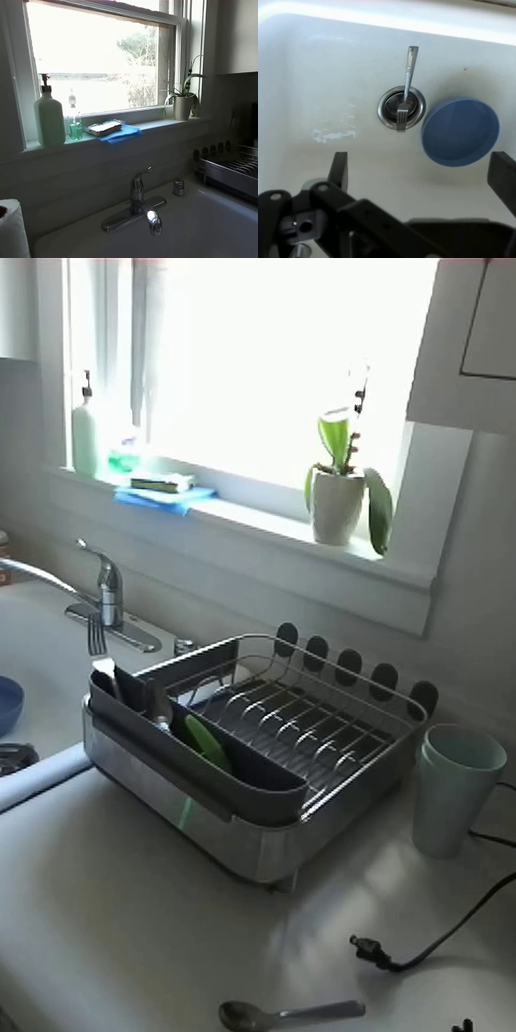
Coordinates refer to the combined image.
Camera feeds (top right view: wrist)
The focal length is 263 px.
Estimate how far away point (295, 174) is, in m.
0.650
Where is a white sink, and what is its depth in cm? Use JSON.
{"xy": [325, 89], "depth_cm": 57.5}
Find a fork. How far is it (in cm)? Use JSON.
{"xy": [407, 86], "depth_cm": 60.6}
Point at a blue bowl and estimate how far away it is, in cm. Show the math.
Location: (459, 132)
Edge pixels: (421, 134), (499, 129)
Size in the image = √((499 - 421)² + (134 - 129)²) = 78 px
True size ≈ 17.7 cm
Distance from the camera = focal length · true size / size in the image = 263 · 17.7 / 78 = 59.7 cm
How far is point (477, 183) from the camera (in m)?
0.741
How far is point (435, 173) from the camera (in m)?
0.728
